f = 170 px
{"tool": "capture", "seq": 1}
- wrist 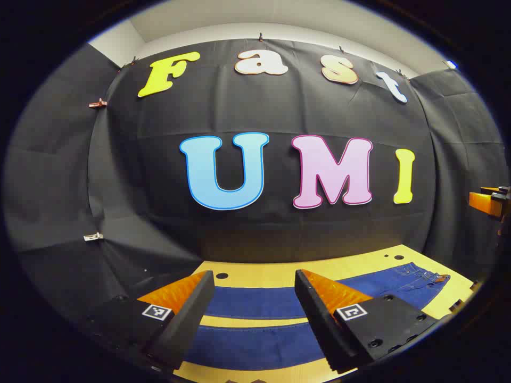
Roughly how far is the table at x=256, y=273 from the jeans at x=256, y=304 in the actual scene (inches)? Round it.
9
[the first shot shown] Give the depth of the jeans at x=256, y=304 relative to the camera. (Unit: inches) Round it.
18
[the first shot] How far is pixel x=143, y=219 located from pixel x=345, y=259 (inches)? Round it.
40
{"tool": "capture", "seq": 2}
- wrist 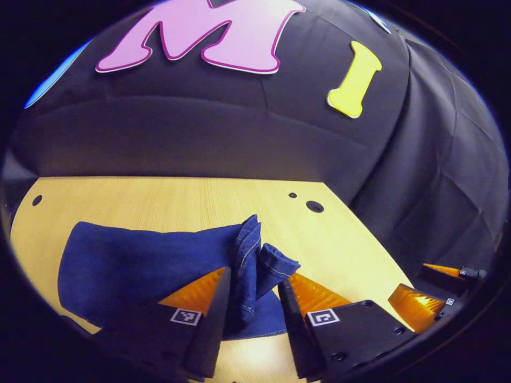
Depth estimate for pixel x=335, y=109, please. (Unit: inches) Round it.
15
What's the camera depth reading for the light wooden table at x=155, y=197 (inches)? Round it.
15
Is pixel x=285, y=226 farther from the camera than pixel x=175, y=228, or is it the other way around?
pixel x=285, y=226
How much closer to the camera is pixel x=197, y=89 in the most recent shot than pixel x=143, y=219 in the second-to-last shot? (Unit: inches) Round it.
16
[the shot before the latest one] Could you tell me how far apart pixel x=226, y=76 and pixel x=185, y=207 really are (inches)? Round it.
26
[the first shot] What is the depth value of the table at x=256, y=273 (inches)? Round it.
27
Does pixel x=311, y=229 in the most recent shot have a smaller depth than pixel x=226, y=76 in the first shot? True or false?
true
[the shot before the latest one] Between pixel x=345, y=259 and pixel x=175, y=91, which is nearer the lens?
pixel x=175, y=91
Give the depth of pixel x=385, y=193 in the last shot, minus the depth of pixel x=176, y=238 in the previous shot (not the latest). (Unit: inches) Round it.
-6
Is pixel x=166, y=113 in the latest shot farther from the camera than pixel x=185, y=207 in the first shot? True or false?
false
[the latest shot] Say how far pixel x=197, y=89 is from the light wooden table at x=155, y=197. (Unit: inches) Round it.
12
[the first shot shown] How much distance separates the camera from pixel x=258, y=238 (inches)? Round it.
27
